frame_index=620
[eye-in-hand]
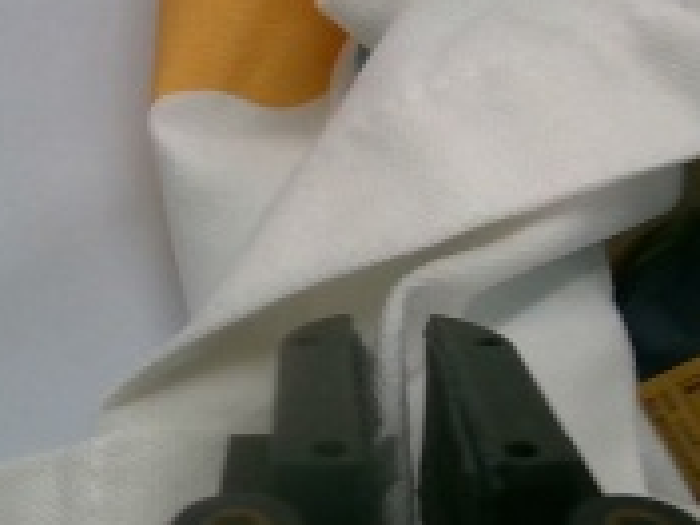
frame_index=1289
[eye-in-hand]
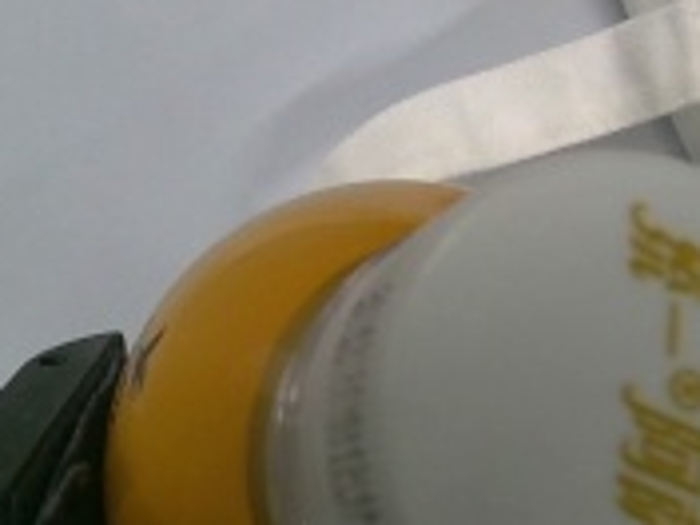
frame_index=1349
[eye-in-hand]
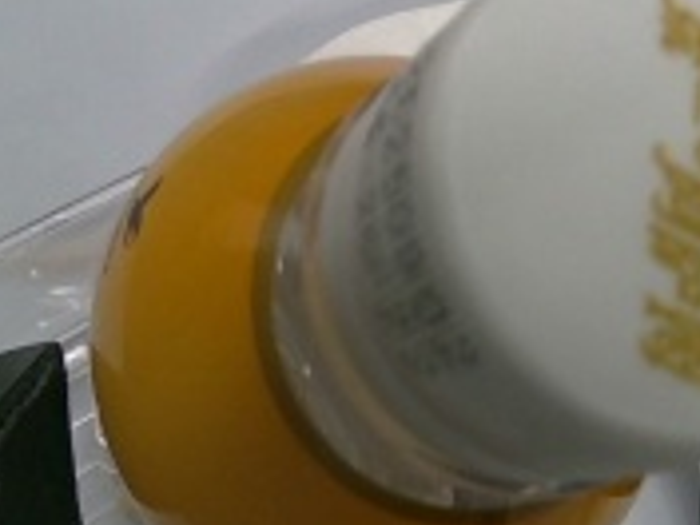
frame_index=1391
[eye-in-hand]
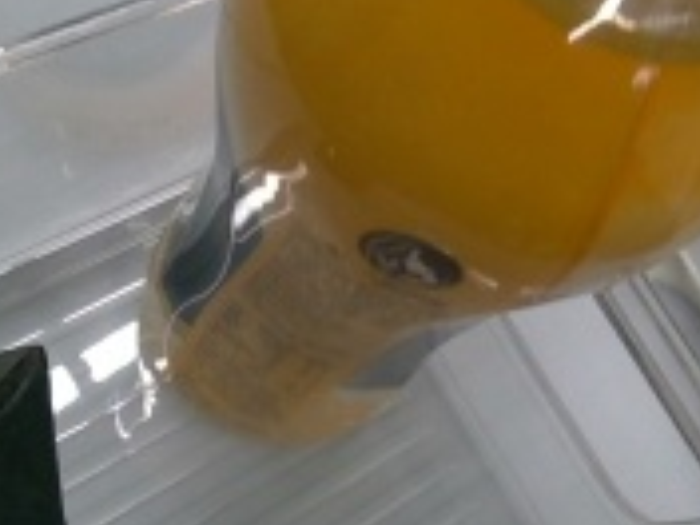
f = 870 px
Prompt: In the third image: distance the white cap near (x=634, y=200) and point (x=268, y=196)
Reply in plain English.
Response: That's roughly 3.5 centimeters.

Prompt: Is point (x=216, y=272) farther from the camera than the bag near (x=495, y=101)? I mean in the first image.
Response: yes

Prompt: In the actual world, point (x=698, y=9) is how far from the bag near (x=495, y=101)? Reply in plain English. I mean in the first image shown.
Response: My estimate is 2.6 centimeters.

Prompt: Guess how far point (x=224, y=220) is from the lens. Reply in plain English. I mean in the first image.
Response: The depth is 13.0 centimeters.

